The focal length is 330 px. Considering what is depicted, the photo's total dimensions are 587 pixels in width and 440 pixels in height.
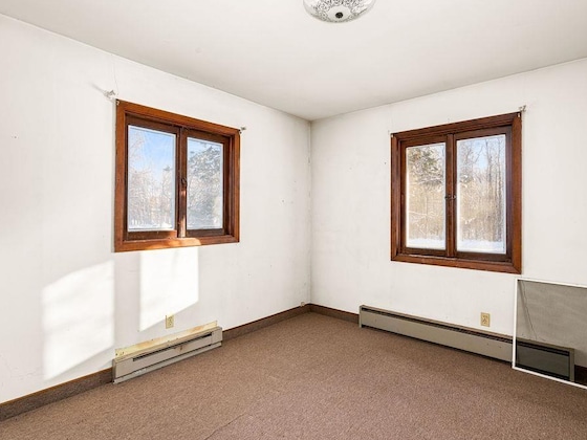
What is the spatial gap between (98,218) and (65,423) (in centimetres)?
136

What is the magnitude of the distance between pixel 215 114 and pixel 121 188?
1225 mm

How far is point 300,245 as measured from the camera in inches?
173

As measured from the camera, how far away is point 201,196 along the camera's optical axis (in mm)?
3391

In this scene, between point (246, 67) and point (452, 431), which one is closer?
point (452, 431)

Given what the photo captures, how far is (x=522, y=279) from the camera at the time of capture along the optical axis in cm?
283

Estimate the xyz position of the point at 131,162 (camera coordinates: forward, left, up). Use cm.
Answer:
(285, 136, 48)

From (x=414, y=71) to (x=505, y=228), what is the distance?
1651 mm

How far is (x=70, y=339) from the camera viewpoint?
2.43 meters

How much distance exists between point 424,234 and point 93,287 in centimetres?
310

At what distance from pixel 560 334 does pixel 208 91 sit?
12.4ft

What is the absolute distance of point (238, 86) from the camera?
10.9ft

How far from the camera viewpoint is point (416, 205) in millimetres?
3618

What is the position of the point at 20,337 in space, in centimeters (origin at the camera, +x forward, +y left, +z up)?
(222, 177, -77)

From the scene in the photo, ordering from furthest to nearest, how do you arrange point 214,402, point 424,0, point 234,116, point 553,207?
point 234,116
point 553,207
point 214,402
point 424,0

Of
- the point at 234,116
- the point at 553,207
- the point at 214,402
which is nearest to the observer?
the point at 214,402

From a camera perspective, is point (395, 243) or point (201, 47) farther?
point (395, 243)

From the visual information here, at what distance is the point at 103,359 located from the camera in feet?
8.51

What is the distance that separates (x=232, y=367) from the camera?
2.85 meters

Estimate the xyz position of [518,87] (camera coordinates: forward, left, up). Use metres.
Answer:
(2.88, -1.99, 1.17)

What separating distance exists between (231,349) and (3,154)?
234cm

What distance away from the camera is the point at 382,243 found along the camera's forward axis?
3.81 metres

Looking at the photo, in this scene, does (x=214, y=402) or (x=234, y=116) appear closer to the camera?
(x=214, y=402)
